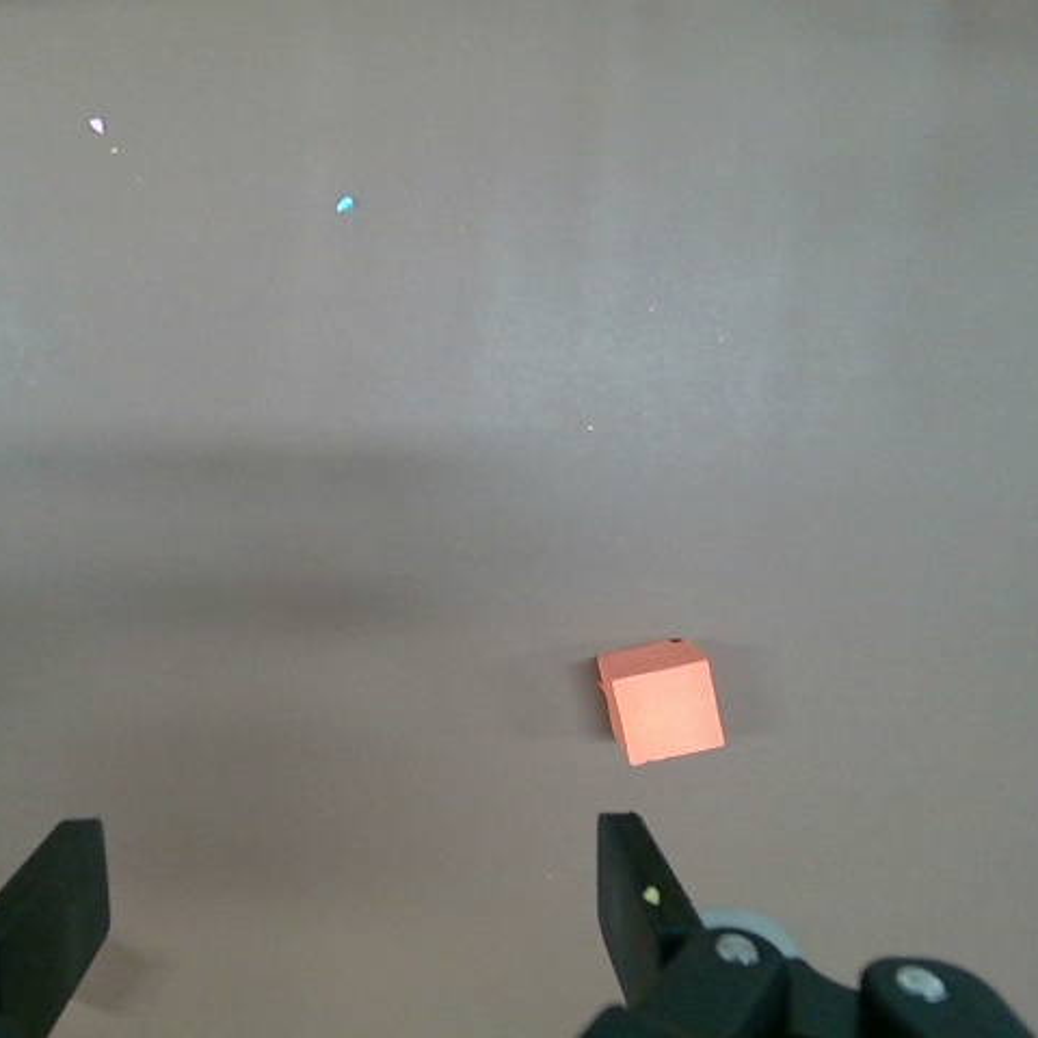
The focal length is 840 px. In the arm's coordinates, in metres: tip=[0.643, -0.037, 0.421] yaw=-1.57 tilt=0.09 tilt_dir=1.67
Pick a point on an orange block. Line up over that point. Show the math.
Orange block: at (660, 697)
Going straight down, the gripper lands at: (442, 532)
Gap right in the image ≈ 0.140 m
Gap up in the image ≈ -0.098 m
Image right, in the arm's axes = (cos(yaw), sin(yaw)) = (cos(-1.57), sin(-1.57)) = (0.001, -1.000)
Image up, in the arm's axes = (-sin(yaw), cos(yaw)) = (1.000, 0.001)
Move = gap right × image right + gap up × image up = 0.140 × (0.001, -1.000) + (-0.098) × (1.000, 0.001) = (-0.098, -0.140) m
New position = tip + move = (0.643, -0.037) + (-0.098, -0.140) = (0.545, -0.177) m
Distance to move = √((-0.098)² + (-0.140)²) = 0.171 m
Lined up before moving (within 0.02 m)? 0.171 ≥ 0.02, so no
